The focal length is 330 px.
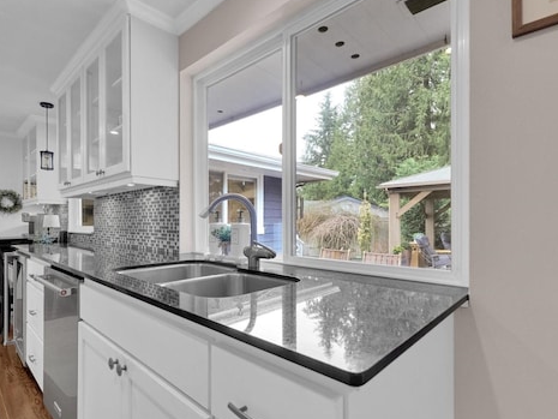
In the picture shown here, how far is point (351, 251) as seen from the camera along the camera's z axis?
142 cm

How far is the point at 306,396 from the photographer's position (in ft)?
1.86

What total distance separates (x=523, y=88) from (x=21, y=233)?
5.50 m

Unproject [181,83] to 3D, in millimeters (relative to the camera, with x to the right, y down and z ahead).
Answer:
(-620, -792, 2077)

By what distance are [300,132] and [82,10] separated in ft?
4.76

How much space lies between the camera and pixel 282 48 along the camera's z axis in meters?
1.65

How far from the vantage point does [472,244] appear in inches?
41.2

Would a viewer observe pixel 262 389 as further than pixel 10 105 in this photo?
No

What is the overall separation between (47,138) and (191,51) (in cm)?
252

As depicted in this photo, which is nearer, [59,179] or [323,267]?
[323,267]

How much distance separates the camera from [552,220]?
2.99 ft

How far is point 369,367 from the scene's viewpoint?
20.3 inches

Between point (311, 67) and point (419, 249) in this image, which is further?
point (311, 67)

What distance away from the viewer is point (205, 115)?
2.12m

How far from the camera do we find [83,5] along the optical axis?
1.78m

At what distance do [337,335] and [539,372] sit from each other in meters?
0.63

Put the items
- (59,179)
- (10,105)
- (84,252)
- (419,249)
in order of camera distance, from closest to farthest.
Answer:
(419,249) < (84,252) < (59,179) < (10,105)

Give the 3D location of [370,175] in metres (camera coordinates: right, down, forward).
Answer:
(0.35, -0.13, 1.38)

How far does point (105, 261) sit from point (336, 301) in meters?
1.42

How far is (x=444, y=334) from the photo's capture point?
962 mm

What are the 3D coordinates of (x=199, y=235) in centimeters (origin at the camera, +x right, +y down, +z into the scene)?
(-50, 17, 205)

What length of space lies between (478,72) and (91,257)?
2.08 meters

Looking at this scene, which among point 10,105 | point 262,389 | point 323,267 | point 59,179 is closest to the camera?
point 262,389
